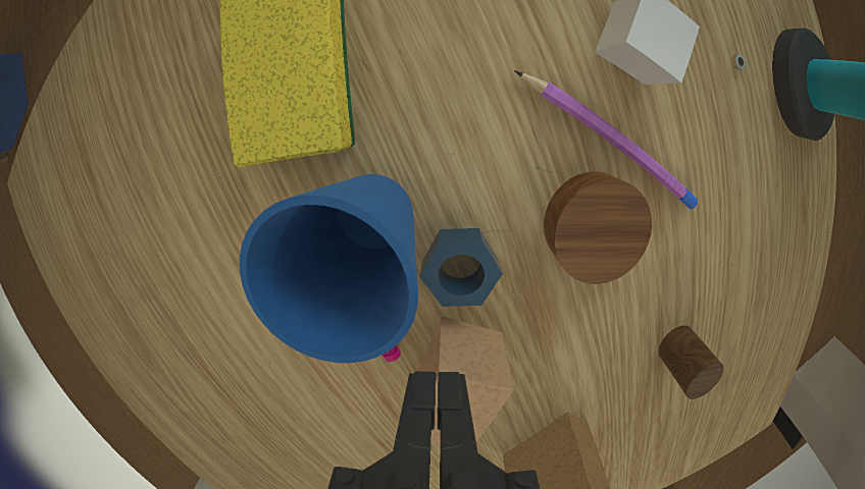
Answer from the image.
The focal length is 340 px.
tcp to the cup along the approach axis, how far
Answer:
2.5 inches
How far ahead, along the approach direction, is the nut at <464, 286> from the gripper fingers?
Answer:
3.4 inches
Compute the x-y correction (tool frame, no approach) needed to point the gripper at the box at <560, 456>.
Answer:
Right by 3.9 inches, down by 6.1 inches
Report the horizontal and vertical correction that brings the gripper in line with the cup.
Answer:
Left by 2.0 inches, up by 0.4 inches
